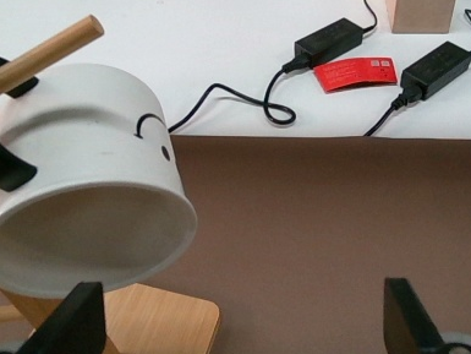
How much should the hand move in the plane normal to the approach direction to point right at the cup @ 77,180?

The alignment correction needed for the cup @ 77,180 in the gripper's own frame is 6.9 cm left and 3.3 cm up.

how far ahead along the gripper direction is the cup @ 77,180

Estimated 2.7 cm.

